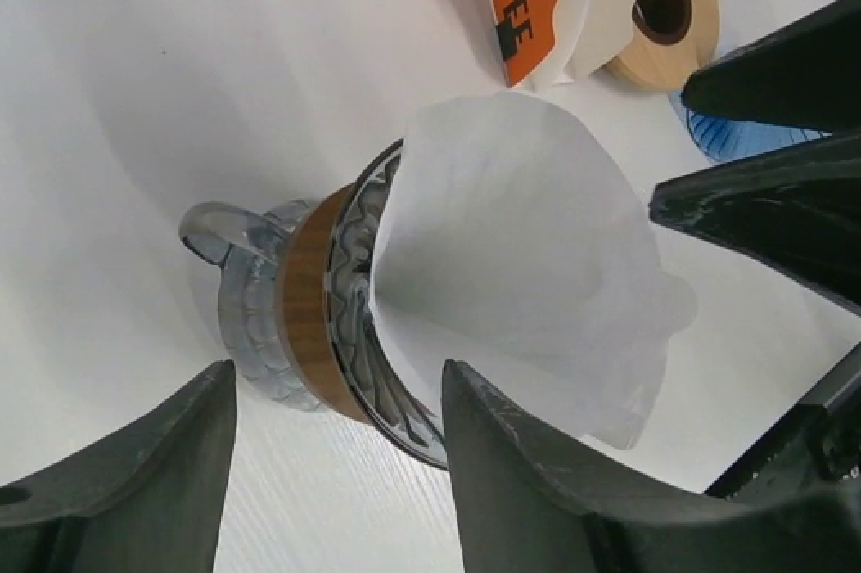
Straight-line distance, gripper fingertips to the brown tape roll at x=673, y=43?
[a] 907mm
[b] 611mm
[c] 411mm
-> [c]
